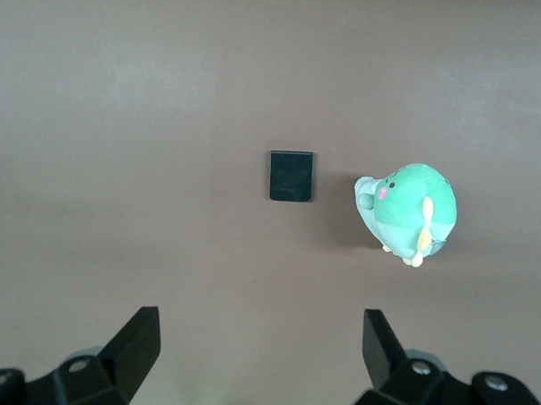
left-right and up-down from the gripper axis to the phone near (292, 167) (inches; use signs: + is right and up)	(0.9, 2.0)
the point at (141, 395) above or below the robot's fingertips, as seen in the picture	below
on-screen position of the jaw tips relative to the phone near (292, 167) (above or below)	below
